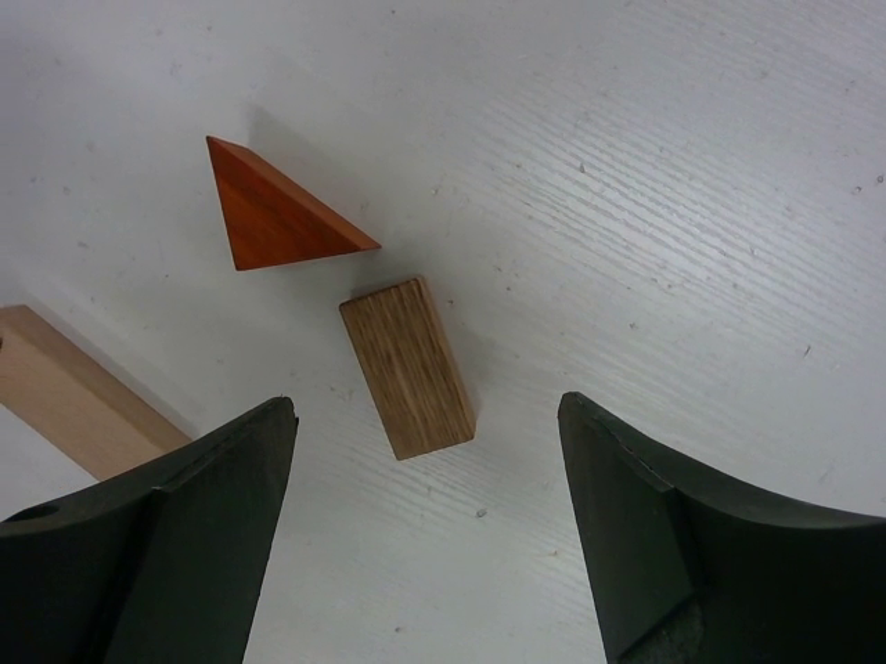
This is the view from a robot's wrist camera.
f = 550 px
**Where does the brown wood block at column 395, row 331 sit laterally compared with the fingertips?**
1.2 cm left.

